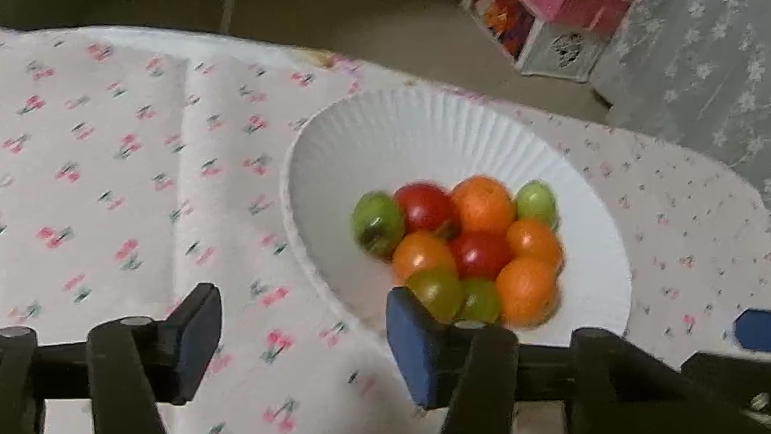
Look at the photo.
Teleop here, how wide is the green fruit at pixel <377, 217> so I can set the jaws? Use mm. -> 28 mm
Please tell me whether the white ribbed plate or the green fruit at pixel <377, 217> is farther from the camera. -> the white ribbed plate
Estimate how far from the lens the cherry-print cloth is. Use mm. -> 294 mm
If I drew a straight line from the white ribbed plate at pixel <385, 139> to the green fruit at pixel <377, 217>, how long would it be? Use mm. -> 80 mm
